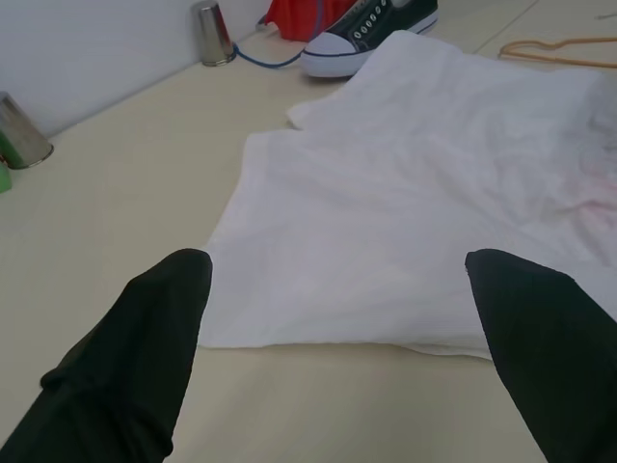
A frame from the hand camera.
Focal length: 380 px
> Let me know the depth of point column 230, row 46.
59.7 cm
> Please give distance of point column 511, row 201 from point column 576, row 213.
4.4 cm
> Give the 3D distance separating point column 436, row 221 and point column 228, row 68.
43.3 cm
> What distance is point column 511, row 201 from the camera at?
29.7 cm
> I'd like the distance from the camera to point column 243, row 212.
34.3 cm
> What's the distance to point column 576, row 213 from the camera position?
27.7 cm
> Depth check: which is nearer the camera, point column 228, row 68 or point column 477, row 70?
point column 477, row 70
